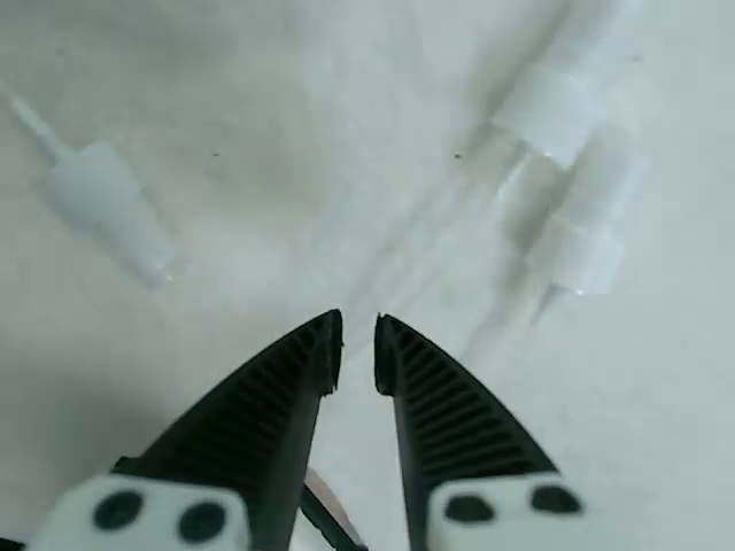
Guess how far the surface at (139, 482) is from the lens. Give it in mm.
76 mm
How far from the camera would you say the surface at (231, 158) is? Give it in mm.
154 mm
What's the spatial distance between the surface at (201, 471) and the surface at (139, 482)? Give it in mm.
10 mm
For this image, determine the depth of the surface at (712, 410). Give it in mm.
184 mm
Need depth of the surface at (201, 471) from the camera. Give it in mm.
83 mm
